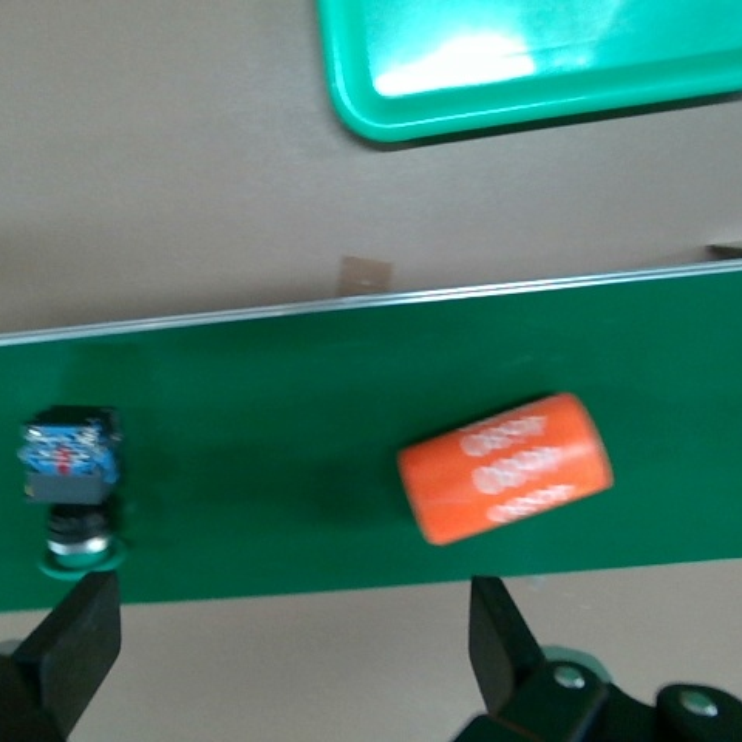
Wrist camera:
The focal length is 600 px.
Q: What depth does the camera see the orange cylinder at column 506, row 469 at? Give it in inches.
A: Its depth is about 10.1 inches.
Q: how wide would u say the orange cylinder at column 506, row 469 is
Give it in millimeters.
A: Just about 46 millimeters.
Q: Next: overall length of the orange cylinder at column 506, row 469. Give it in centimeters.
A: I'd say 8.5 centimeters.
